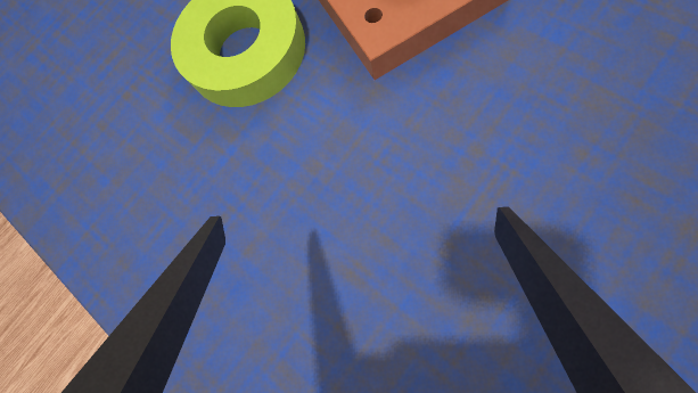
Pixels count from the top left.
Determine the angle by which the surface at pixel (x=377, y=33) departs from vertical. Approximately 90 degrees
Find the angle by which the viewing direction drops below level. Approximately 72 degrees
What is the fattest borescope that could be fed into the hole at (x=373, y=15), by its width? Approximately 1 centimetre
